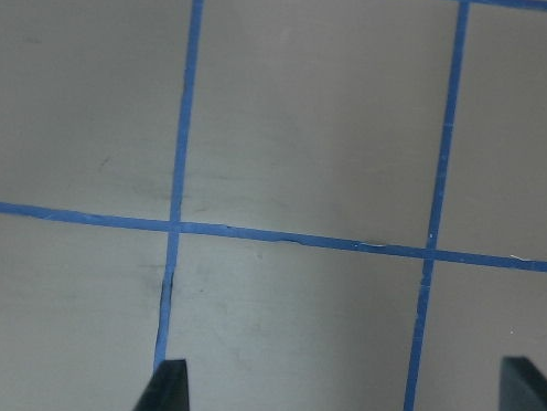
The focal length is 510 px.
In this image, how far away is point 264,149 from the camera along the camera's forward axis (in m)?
0.472

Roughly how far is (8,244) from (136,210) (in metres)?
0.124

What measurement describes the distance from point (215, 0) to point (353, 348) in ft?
1.142

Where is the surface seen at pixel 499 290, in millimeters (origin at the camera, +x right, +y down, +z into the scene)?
(214, 80, 476)

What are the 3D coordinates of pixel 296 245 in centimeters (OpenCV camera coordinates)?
(2.1, 3.8, 48.1)

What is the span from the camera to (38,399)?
50.7cm

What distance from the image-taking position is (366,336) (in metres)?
0.487

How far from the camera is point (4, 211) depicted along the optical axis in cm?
48.9

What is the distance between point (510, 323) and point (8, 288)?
475 mm

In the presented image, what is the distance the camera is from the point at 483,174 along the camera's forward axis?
1.528 ft

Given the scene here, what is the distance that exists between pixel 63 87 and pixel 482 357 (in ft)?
1.531

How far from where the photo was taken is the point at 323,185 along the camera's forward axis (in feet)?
1.553

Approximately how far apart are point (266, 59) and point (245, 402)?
325 millimetres

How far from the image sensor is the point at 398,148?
0.467 meters

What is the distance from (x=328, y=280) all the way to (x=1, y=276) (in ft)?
1.005

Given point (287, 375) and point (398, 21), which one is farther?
point (287, 375)

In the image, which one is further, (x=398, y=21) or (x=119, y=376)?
(x=119, y=376)

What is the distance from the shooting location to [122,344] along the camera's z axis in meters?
0.498

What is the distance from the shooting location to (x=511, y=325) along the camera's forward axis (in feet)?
1.573

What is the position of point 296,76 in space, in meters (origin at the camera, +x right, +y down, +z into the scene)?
(0.021, -0.118, 0.464)

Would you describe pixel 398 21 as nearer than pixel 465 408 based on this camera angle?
Yes
